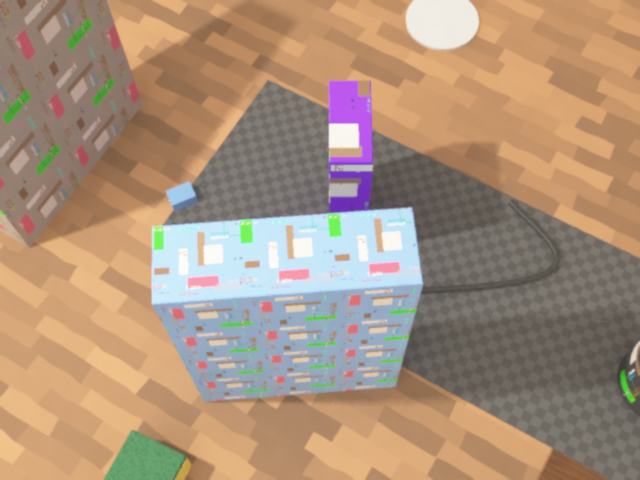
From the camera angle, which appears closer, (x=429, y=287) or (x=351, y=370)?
(x=351, y=370)

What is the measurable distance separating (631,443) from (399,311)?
1.047 ft

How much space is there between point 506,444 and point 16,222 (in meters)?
0.521

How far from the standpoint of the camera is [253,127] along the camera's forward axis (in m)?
0.947

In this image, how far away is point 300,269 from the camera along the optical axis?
0.585 m

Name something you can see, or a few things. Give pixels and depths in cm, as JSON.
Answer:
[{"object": "coaster", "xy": [442, 23], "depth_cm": 100.1}, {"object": "box", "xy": [350, 146], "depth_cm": 72.4}]

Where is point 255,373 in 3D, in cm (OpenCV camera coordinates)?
(-5.6, 11.7, 74.3)

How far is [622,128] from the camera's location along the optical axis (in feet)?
3.093

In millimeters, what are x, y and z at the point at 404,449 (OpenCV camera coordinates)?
(79, 196, 797)

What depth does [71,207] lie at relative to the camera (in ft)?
2.979

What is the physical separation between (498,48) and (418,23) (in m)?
0.098

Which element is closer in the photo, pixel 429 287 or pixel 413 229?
pixel 413 229

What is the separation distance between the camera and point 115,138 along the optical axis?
942 mm

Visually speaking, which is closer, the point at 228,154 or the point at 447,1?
the point at 228,154

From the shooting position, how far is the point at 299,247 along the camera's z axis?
0.592m

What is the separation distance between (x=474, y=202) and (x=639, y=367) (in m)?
0.244

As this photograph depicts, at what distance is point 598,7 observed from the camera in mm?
1014

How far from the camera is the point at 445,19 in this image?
100.4cm
